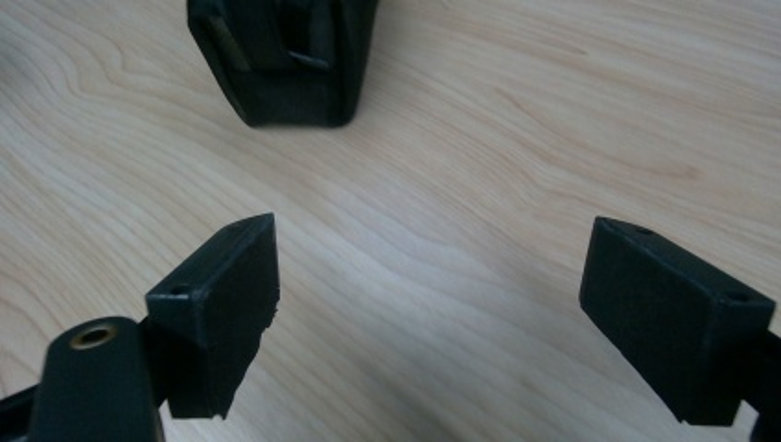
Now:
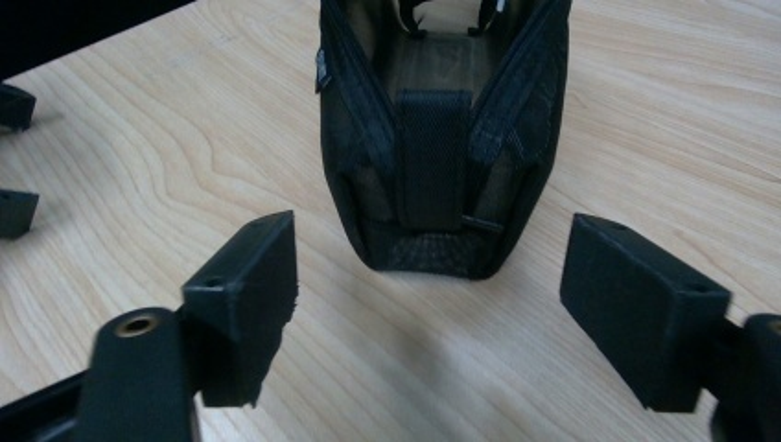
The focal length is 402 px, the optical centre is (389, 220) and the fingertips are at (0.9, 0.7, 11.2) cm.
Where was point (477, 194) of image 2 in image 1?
[305, 33]
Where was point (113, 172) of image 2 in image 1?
[29, 75]
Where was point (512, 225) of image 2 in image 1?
[345, 70]
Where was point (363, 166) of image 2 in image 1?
[214, 16]
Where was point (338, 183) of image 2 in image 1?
[197, 29]
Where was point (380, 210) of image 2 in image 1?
[240, 61]
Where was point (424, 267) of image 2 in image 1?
[289, 118]
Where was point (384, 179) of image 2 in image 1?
[228, 24]
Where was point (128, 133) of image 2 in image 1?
[43, 47]
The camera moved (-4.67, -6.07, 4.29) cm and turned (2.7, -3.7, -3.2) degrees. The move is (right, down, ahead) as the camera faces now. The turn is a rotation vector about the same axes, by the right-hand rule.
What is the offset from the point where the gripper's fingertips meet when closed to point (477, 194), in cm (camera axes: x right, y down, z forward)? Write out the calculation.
Same point in image 1: (305, 33)
Lens distortion: small
Without the rotation = (305, 33) rotated by (-2.7, 3.7, 3.2) degrees = (343, 54)
Shift in y = 54 - 194 = -140 px
Pixels from centre = 54 - 220 = -166 px
Depth = (focal length * move down - pixels from centre * move ahead) / shift = (402 * (-6.07) - (-166) * 4.29) / (-140) = (-2440.14 - (-712.14)) / (-140) = -1728 / (-140) = 12.3 cm
Right of the camera = (x - centre x) * depth / focal length = (477 - 389) * 12.3 / 402 = 2.7 cm
Down from the camera = (y - centre y) * depth / focal length = (194 - 220) * 12.3 / 402 = -0.8 cm
From the fingertips = (right, down, depth) - fingertips = (2.7, -0.8, 12.3) - (0.9, 0.7, 11.2) = (1.8, -1.5, 1.1) cm
Between the fingers? no
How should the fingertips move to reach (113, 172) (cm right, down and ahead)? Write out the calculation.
Same point in image 1: (29, 75)
Lens distortion: small
Without the rotation = (29, 75) rotated by (-2.7, 3.7, 3.2) degrees = (86, 85)
Shift in y = 85 - 172 = -87 px
Pixels from centre = 85 - 220 = -135 px
Depth = (focal length * move down - pixels from centre * move ahead) / shift = (402 * (-6.07) - (-135) * 4.29) / (-87) = (-2440.14 - (-579.15)) / (-87) = -1860.99 / (-87) = 21.4 cm
Right of the camera ≈ -14.9 cm
Down from the camera ≈ -2.6 cm
From the fingertips = (right, down, depth) - fingertips = (-14.9, -2.6, 21.4) - (0.9, 0.7, 11.2) = (-15.8, -3.3, 10.2) cm
Between the fingers? no
